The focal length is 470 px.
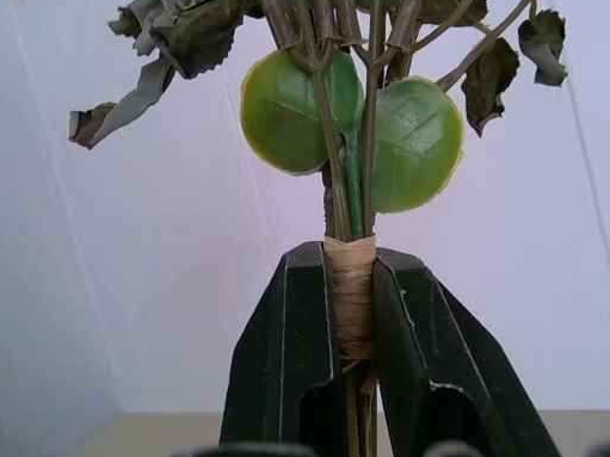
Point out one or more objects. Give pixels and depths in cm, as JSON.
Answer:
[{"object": "leafy bouquet", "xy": [350, 133], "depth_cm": 9.5}]

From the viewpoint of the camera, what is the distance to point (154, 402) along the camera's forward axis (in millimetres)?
832

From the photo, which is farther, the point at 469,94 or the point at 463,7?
the point at 469,94

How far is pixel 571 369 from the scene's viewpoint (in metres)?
0.522

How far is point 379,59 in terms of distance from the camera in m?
0.098

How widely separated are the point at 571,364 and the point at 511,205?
0.188m

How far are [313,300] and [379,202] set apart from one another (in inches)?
1.24

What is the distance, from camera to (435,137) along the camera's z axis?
3.79 inches

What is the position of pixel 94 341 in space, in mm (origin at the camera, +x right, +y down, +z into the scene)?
(-385, 208, 873)

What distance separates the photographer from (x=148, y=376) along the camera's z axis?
2.716 ft

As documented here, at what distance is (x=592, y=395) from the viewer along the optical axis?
0.517 metres

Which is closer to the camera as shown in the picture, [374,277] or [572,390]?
[374,277]

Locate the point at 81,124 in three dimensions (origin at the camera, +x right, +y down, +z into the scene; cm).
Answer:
(-5.8, -2.7, 12.2)

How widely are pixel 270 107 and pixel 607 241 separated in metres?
0.512

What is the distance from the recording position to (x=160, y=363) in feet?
2.656

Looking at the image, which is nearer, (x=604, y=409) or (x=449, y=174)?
(x=449, y=174)

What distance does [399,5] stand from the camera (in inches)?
3.78

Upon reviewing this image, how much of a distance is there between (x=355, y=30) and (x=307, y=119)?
2.2 cm
